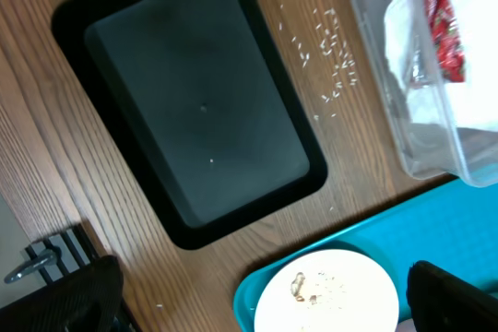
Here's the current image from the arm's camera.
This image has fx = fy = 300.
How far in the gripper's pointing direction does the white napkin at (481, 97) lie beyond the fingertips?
About 27.2 centimetres, forward only.
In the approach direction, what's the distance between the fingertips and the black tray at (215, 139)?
I'd say 25.1 centimetres.
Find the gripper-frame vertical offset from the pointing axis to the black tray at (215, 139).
The gripper should go 5.1 centimetres down.
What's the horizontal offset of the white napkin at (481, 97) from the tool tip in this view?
24.8 centimetres to the right, roughly.
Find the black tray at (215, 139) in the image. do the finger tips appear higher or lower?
In the image, the finger tips appear lower than the black tray at (215, 139).
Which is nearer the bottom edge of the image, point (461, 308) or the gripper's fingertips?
Point (461, 308) is nearer the bottom of the image than the gripper's fingertips.
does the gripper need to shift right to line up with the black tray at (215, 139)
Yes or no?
No
